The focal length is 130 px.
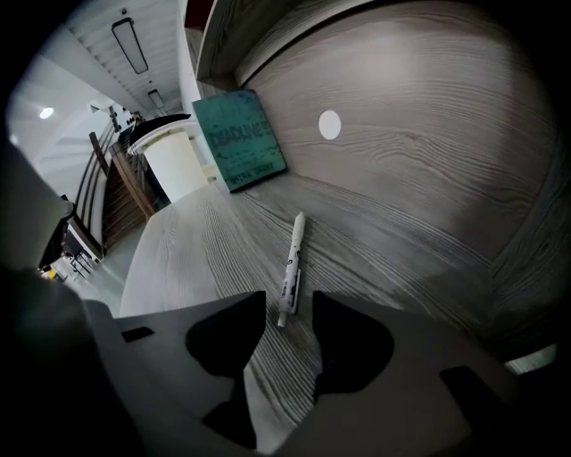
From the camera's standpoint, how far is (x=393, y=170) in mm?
150

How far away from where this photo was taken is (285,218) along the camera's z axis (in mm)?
202

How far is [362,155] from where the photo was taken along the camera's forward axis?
0.18 metres

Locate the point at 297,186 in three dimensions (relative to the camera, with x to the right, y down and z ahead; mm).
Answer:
(17, -85, 277)

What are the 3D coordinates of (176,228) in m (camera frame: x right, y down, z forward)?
(-0.251, 0.003, 0.248)

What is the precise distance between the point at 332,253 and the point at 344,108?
20.6cm

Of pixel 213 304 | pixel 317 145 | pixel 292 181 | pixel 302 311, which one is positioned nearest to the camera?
pixel 213 304

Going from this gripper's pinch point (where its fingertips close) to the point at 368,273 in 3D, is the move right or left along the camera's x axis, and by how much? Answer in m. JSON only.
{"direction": "right", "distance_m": 0.082}

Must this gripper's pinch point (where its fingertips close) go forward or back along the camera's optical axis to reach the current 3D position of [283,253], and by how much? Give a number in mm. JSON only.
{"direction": "forward", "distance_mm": 46}

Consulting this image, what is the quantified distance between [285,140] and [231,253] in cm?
28.9

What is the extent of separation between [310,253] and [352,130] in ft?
0.62

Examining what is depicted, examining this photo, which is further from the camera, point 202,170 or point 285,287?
point 202,170

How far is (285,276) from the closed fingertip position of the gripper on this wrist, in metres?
0.02

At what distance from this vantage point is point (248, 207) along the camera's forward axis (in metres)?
0.25

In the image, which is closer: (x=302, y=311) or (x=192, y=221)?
(x=302, y=311)

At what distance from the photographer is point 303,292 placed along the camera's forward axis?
4.51 inches

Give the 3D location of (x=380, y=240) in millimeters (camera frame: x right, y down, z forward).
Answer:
(105, 15, 138)

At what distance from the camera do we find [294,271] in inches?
4.95

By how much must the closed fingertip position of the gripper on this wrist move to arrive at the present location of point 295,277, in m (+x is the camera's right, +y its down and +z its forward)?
(0.013, -0.006, 0.016)

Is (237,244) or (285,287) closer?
(285,287)

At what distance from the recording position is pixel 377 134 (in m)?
0.14

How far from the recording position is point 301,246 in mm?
155

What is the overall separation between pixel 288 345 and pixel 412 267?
13.6cm

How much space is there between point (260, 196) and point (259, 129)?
0.620 ft

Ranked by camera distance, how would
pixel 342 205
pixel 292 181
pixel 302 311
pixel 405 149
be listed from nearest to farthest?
pixel 302 311
pixel 405 149
pixel 342 205
pixel 292 181

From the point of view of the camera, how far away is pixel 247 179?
1.019ft
